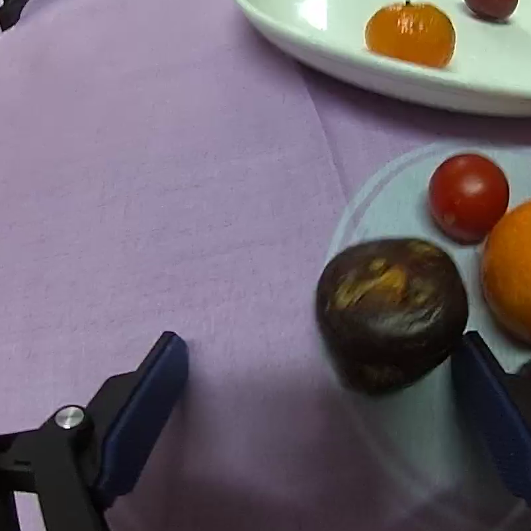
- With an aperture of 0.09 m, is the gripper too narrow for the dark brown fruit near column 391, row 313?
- No.
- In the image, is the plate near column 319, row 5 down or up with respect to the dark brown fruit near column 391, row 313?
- Up.
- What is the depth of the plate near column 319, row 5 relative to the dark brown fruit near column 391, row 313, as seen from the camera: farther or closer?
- Farther.
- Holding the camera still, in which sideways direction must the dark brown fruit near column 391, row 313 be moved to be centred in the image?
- Left.
